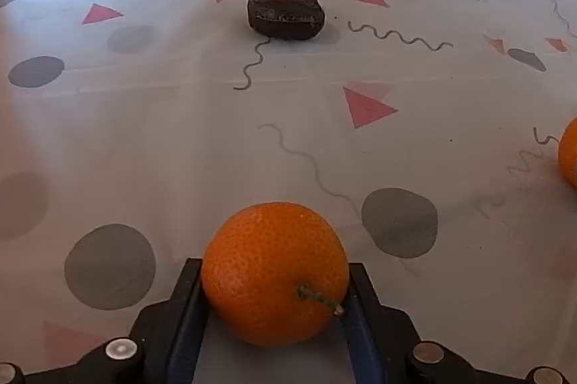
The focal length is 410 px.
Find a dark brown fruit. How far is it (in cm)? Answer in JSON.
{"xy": [289, 12], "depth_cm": 20.9}
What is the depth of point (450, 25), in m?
0.256
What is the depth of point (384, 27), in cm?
24.3
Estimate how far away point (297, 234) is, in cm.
10.1
